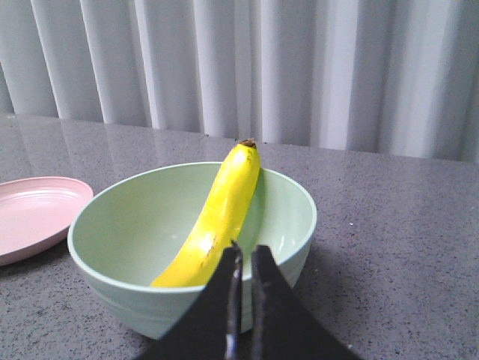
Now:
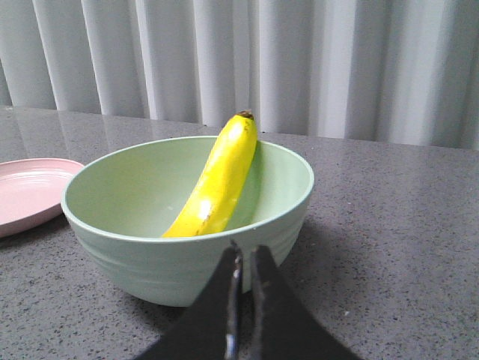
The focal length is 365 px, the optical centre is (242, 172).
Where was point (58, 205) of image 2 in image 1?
[65, 233]
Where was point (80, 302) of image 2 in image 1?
[88, 335]
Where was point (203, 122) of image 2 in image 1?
[206, 132]
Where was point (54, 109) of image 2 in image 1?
[56, 117]
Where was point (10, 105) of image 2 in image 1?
[13, 113]
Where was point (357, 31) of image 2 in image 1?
[359, 44]
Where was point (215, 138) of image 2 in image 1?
[219, 165]
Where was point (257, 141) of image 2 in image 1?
[260, 169]
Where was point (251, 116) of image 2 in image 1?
[254, 145]
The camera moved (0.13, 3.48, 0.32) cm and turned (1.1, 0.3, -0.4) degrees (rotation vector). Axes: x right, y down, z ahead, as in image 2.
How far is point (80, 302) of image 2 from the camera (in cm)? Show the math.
In image 1: (88, 335)
Lens distortion: small
With the camera's turn undone = (88, 335) rotated by (-1.1, -0.3, 0.4) degrees = (83, 343)
Disparity in y = 343 - 302 = 41 px
Pixels from centre = 343 - 172 = 171 px
Depth = (focal length * move down - pixels from centre * move ahead) / disparity = (365 * 3.48 - 171 * 0.32) / 41 = (1270.2 - 54.72) / 41 = 1215.48 / 41 = 29.6 cm
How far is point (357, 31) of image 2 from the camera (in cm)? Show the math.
In image 1: (359, 44)
Lens distortion: small
With the camera's turn undone = (359, 44) rotated by (-1.1, -0.3, 0.4) degrees = (357, 53)
Disparity in y = 53 - 31 = 22 px
Pixels from centre = 53 - 172 = -119 px
Depth = (focal length * move down - pixels from centre * move ahead) / disparity = (365 * 3.48 - (-119) * 0.32) / 22 = (1270.2 - (-38.08)) / 22 = 1308.28 / 22 = 59.5 cm
